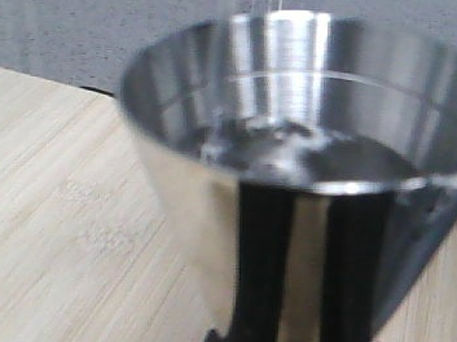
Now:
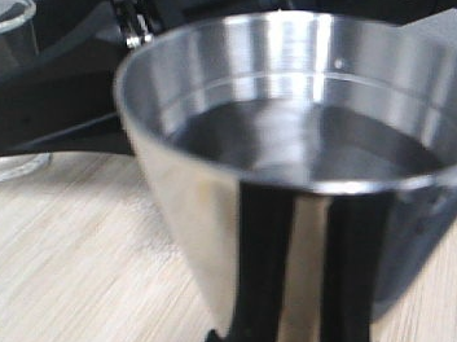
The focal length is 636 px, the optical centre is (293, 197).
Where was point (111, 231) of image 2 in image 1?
[44, 221]
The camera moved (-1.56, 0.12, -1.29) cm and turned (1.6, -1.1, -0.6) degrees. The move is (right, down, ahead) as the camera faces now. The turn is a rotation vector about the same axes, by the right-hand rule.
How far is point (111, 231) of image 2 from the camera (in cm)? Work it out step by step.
Match in image 1: (44, 221)
Lens distortion: small
Without the rotation = (44, 221) rotated by (-1.6, 1.1, 0.6) degrees = (57, 236)
Disparity in x = 57 - 111 = -54 px
Pixels from centre = 57 - 293 = -236 px
Depth = (focal length × move right - pixels from centre × move ahead) / disparity = (636 × (-1.56) - (-236) × (-1.29)) / (-54) = (-992.16 - 304.44) / (-54) = -1296.6 / (-54) = 24.0 cm
